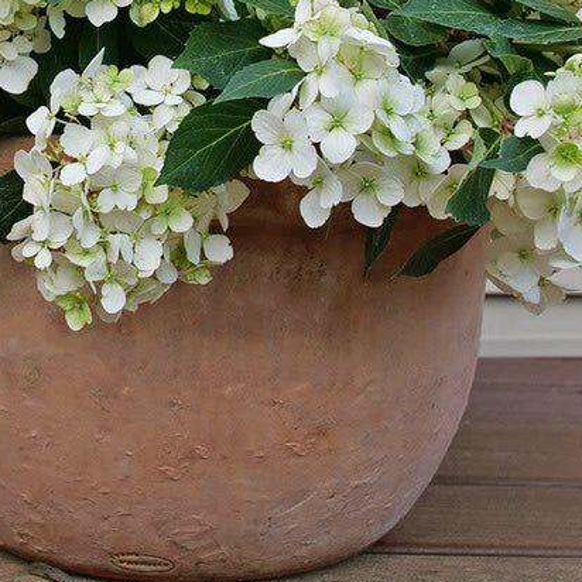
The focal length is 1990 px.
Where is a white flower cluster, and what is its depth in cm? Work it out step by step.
Location: (115, 192)
Edge pixels: (115, 68), (117, 317)
Size in the image = sqrt((117 - 115)**2 + (317 - 68)**2) = 249 px
True size ~ 16.3 cm
Depth = focal length * true size / size in the image = 1990 * 16.3 / 249 = 130.3 cm
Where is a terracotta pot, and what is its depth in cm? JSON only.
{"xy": [180, 390], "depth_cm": 141.3}
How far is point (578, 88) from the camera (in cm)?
128.4
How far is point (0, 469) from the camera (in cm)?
145.6
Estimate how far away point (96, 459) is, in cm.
142.5
